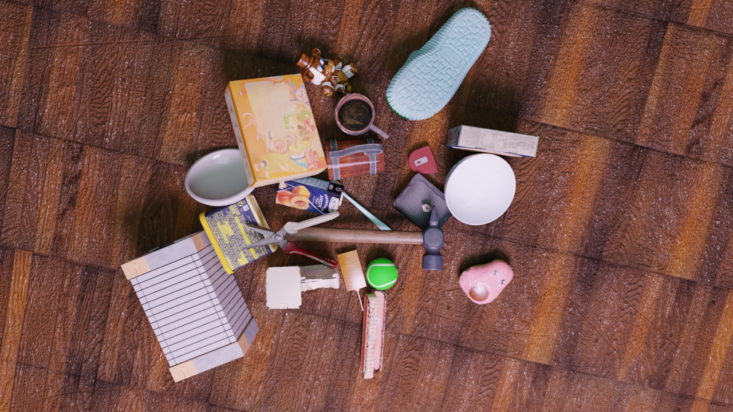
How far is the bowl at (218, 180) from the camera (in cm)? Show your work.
Edges: (186, 191), (245, 168)
Actual size ≈ 12.5 cm
Size in the image = √((245 − 186)² + (191 − 168)²) = 63 px
Focal length ≈ 530 px
Depth = focal length × actual size / size in the image = 530 × 12.5 / 63 = 105.2 cm
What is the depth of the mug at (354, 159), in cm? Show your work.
Edges: (326, 159), (384, 159)
Actual size ≈ 11.5 cm
Size in the image = 384 − 326 = 58 px
Depth = focal length × actual size / size in the image = 530 × 11.5 / 58 = 105.1 cm
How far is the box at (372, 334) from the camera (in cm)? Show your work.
Edges: (375, 291), (371, 378)
Actual size ≈ 18.5 cm
Size in the image = √((375 − 371)² + (378 − 291)²) = 87 px
Depth = focal length × actual size / size in the image = 530 × 18.5 / 87 = 112.7 cm
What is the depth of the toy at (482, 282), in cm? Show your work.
Edges: (467, 296), (506, 262)
Actual size ≈ 10.8 cm
Size in the image = √((506 − 467)² + (296 − 262)²) = 52 px
Depth = focal length × actual size / size in the image = 530 × 10.8 / 52 = 110.1 cm
